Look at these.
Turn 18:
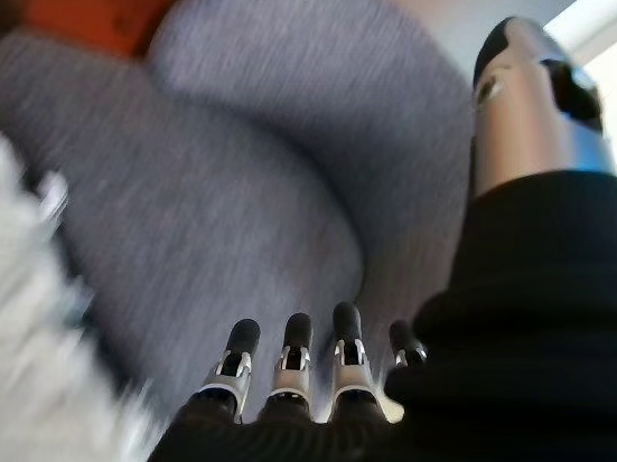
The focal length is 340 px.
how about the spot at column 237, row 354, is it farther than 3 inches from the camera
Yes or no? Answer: Yes
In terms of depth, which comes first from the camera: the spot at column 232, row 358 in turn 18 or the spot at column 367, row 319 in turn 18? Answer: The spot at column 232, row 358 in turn 18
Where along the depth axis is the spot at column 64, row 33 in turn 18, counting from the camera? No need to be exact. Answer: Approximately 39 inches
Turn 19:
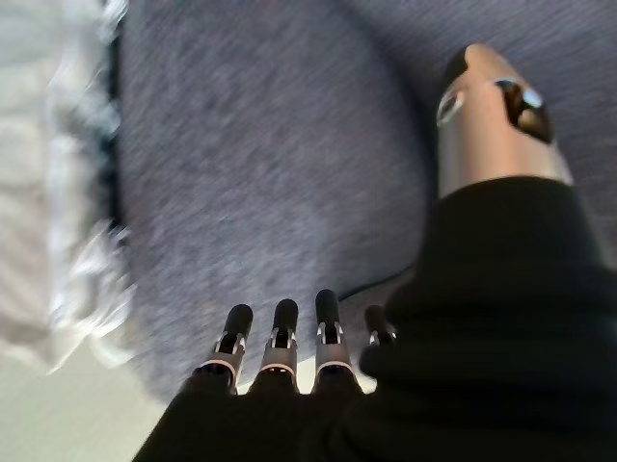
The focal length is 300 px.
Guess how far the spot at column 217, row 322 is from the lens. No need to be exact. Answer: Approximately 11 inches
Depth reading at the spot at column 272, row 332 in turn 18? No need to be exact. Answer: Approximately 17 inches
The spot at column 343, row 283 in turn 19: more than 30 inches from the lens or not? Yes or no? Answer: No
